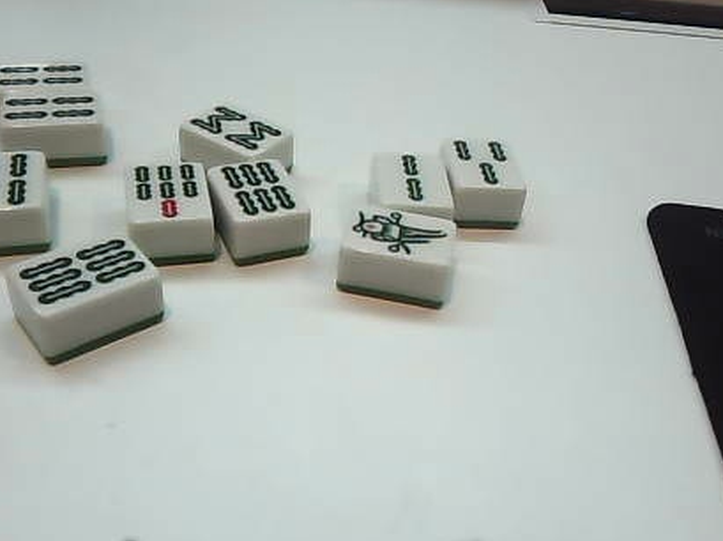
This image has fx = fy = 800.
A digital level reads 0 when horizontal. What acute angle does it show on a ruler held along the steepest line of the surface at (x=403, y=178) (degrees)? 0°
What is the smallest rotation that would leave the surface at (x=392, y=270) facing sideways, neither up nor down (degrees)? 6°
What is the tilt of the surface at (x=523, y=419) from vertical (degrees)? 90°
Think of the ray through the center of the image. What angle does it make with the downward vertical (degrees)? 52°
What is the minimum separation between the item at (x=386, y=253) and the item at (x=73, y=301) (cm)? 6.7 cm
